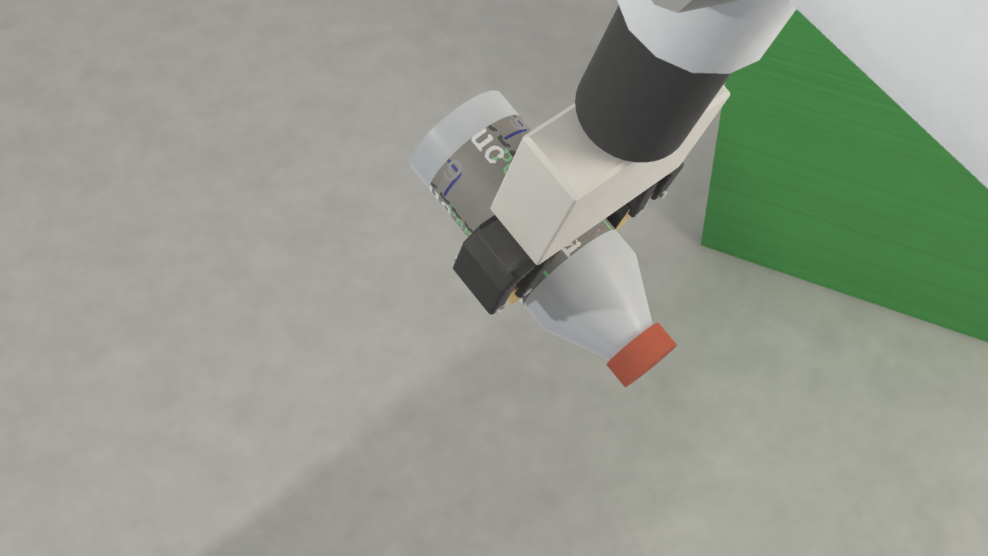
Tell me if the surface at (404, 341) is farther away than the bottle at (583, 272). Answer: Yes
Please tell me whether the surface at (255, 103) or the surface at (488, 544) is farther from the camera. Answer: The surface at (255, 103)
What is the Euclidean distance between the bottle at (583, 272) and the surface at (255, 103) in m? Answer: ~1.79 m
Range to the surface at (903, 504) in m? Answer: ~1.71 m
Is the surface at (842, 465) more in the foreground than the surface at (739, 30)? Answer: No
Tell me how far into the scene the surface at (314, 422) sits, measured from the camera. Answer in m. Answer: ~1.80 m
